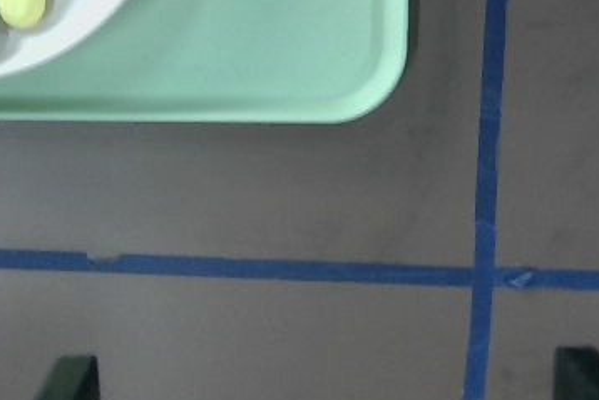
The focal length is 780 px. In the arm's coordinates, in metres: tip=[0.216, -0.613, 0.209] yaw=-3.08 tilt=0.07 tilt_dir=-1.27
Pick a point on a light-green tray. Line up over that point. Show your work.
Light-green tray: pixel (266, 14)
Going straight down, the gripper lands at: (301, 198)
Gap right in the image ≈ -0.015 m
Gap up in the image ≈ 0.087 m
Image right, in the arm's axes = (cos(yaw), sin(yaw)) = (cos(-3.08), sin(-3.08)) = (-0.998, -0.062)
Image up, in the arm's axes = (-sin(yaw), cos(yaw)) = (0.062, -0.998)
Move = gap right × image right + gap up × image up = -0.015 × (-0.998, -0.062) + 0.087 × (0.062, -0.998) = (0.020, -0.086) m
New position = tip + move = (0.216, -0.613) + (0.020, -0.086) = (0.236, -0.699) m
Length of the move = √(0.020² + (-0.086)²) = 0.088 m
Lined up before the move (within 0.02 m)? 0.088 ≥ 0.02, so no
